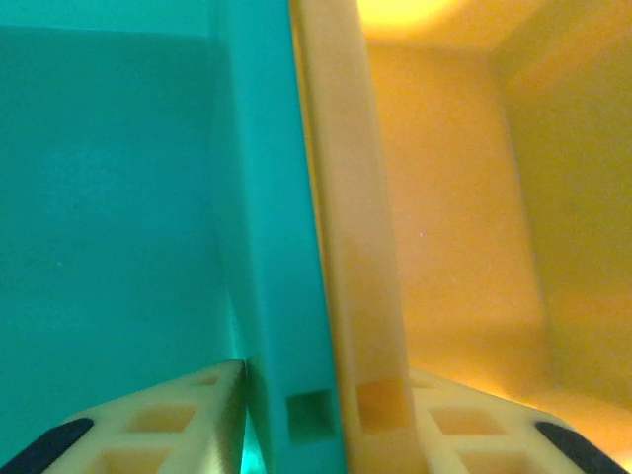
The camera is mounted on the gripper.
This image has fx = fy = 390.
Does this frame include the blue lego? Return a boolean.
False
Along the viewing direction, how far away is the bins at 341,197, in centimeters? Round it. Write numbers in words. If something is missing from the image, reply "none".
Five centimetres
